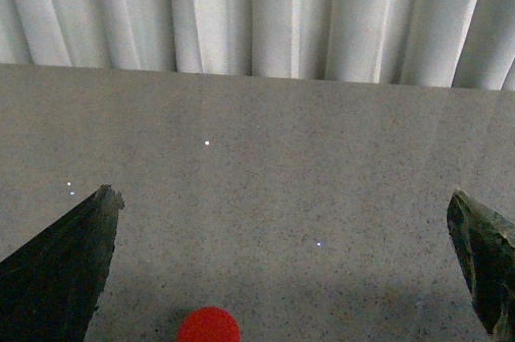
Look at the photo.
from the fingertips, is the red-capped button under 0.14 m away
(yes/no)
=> No
